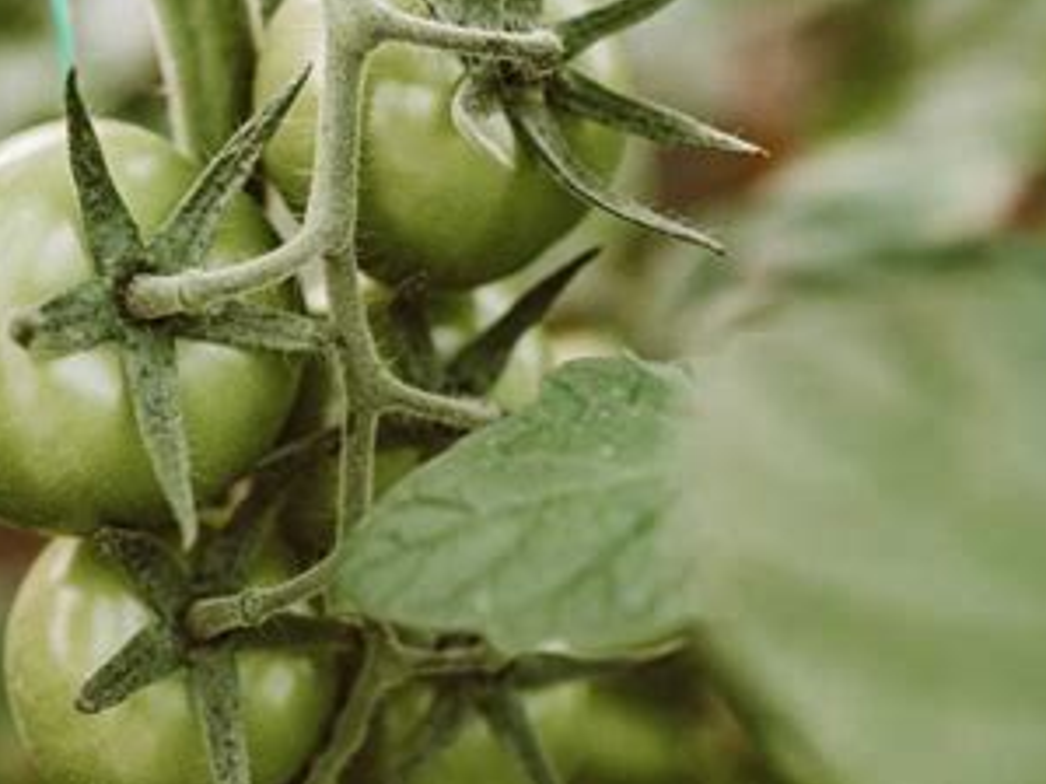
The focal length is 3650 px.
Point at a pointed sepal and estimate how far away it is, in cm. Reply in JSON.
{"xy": [162, 421], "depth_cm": 50.9}
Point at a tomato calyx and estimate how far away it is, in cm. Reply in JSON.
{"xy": [159, 253], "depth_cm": 51.2}
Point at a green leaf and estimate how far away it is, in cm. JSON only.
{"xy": [536, 523], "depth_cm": 47.0}
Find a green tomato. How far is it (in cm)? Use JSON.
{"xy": [71, 397], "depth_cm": 52.6}
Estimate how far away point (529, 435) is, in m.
0.48
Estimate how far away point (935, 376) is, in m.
0.39
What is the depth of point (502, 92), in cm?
54.1
